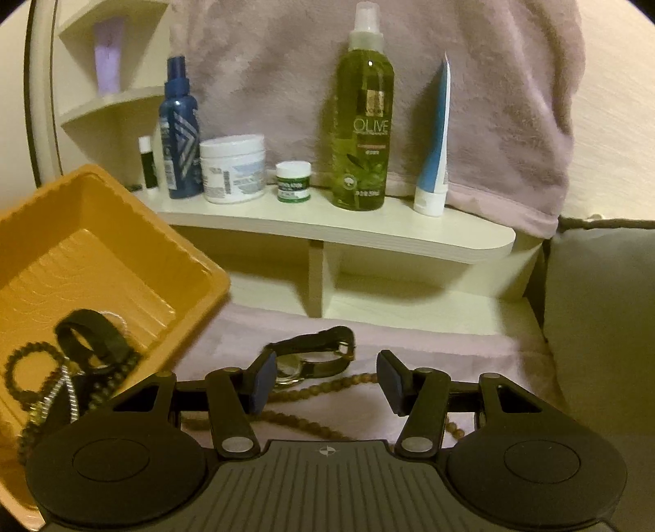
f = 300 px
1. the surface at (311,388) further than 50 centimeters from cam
No
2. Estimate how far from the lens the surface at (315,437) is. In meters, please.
0.190 meters
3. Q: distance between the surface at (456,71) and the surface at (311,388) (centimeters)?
29.2 centimeters
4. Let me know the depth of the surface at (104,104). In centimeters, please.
20.8 centimeters
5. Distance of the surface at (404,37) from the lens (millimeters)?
193 millimeters
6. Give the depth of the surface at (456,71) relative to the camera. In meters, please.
0.199 meters
